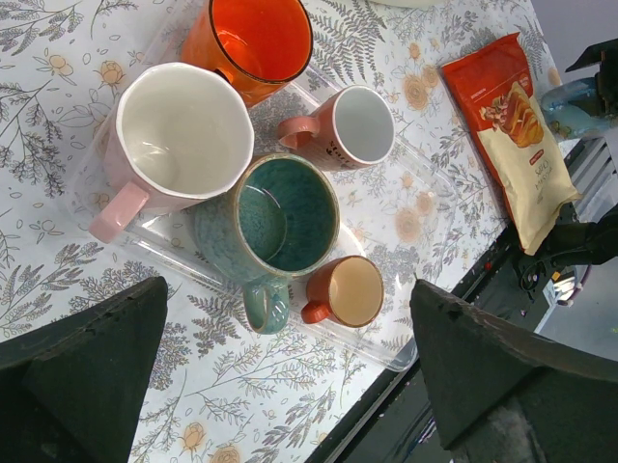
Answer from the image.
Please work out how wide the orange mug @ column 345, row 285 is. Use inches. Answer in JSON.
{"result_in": 3}
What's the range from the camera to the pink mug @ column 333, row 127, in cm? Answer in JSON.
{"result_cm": 33}
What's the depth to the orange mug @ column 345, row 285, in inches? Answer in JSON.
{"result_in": 14}
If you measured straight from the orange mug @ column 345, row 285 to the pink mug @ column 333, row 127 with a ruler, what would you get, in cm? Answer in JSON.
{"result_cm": 14}
